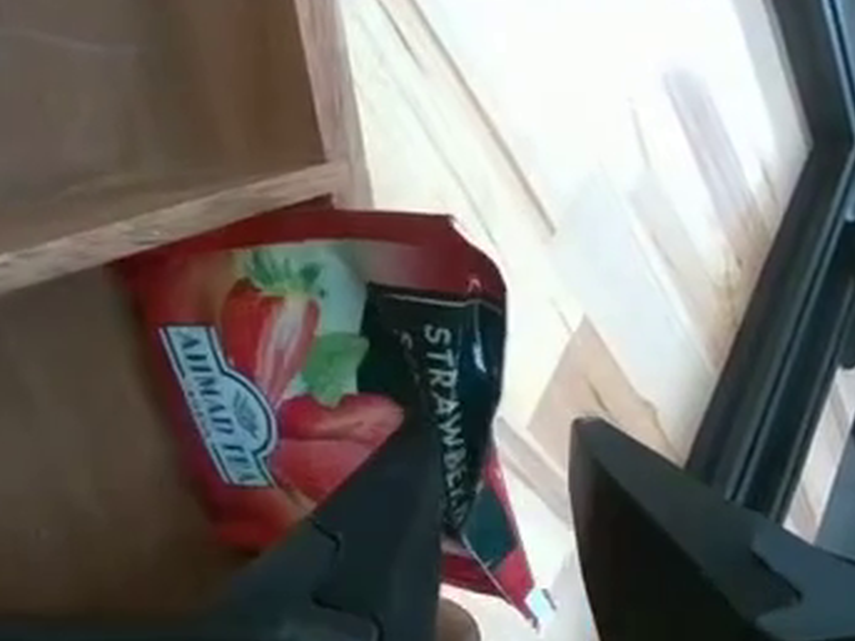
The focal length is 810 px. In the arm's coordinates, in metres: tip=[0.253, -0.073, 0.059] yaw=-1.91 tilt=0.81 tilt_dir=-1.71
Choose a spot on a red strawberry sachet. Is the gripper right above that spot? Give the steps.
Red strawberry sachet: pixel (322, 313)
Spot straight below the gripper: (484, 435)
Error right in the image ≈ -0.008 m
Error up in the image ≈ 0.015 m
Image right, in the arm's axes = (cos(yaw), sin(yaw)) = (cos(-1.91), sin(-1.91)) = (-0.333, -0.943)
Image up, in the arm's axes = (-sin(yaw), cos(yaw)) = (0.943, -0.333)
Move = error right × image right + error up × image up = -0.008 × (-0.333, -0.943) + 0.015 × (0.943, -0.333) = (0.017, 0.003) m
Target = tip + move = (0.253, -0.073) + (0.017, 0.003) = (0.270, -0.070) m
Distance to move = √(0.017² + 0.003²) = 0.017 m
Lined up (within 0.02 m)? 0.017 < 0.02, so yes
